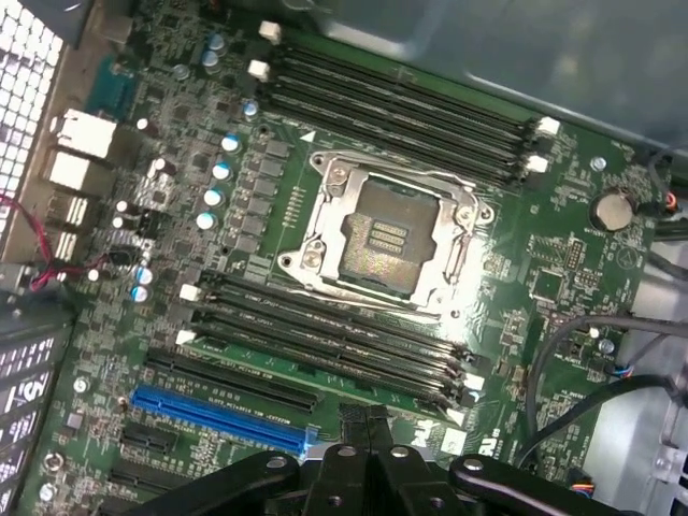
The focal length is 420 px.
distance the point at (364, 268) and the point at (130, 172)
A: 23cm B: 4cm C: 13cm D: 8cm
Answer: C
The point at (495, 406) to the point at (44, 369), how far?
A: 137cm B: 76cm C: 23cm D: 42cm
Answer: C
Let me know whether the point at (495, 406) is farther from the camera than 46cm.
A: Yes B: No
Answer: B
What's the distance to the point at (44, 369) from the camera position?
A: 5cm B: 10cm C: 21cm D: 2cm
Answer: C
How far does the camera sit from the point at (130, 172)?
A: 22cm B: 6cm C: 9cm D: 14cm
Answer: A
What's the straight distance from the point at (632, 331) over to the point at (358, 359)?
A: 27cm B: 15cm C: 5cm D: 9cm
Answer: B
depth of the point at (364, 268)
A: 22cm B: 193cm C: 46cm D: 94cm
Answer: A
